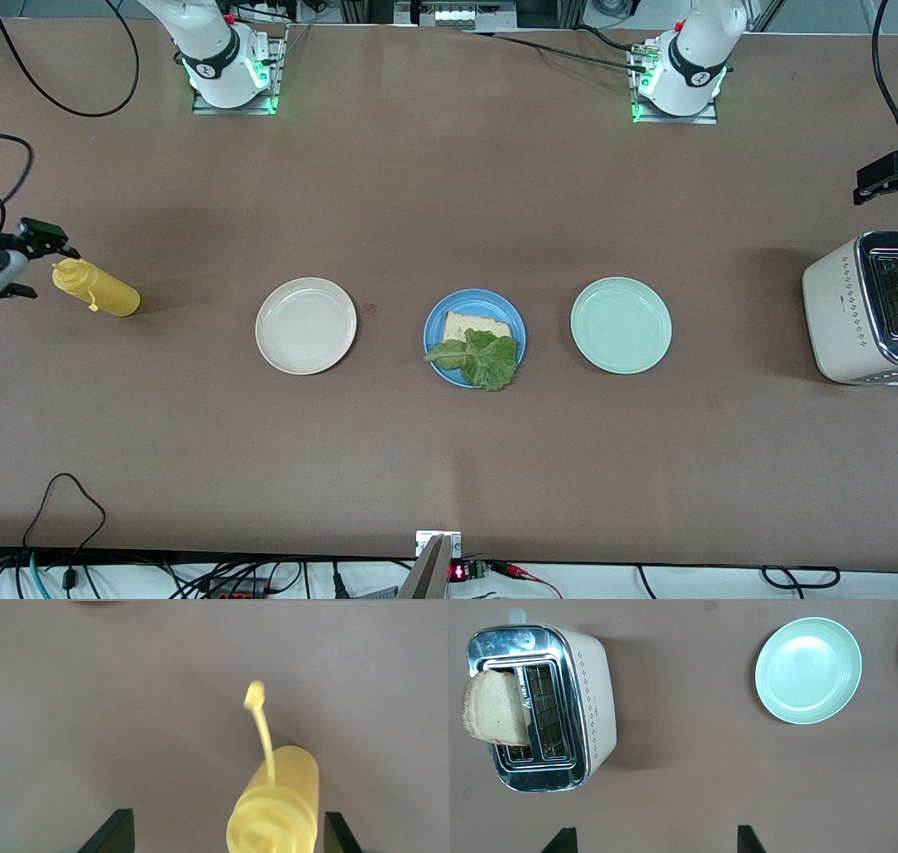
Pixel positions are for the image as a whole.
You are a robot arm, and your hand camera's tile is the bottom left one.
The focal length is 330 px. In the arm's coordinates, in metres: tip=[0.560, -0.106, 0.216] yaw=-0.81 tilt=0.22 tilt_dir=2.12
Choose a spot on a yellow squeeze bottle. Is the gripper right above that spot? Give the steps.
Yellow squeeze bottle: at (272, 834)
Where the gripper would land: (281, 738)
Offset right in the image: about 0.013 m, ignoring height (the point only appears left of the landing spot because of the viewpoint)
Offset up in the image: about -0.031 m
Image right, in the arm's axes = (cos(yaw), sin(yaw)) = (cos(-0.81), sin(-0.81)) = (0.689, -0.724)
Image up, in the arm's axes = (-sin(yaw), cos(yaw)) = (0.724, 0.689)
Move = offset right * image right + offset up * image up = 0.013 * (0.689, -0.724) + (-0.031) * (0.724, 0.689) = (-0.013, -0.031) m
Target = tip + move = (0.560, -0.106) + (-0.013, -0.031) = (0.547, -0.137) m
Distance to move = sqrt((-0.013)^2 + (-0.031)^2) = 0.034 m
Lined up (within 0.02 m)? 0.034 >= 0.02, so no
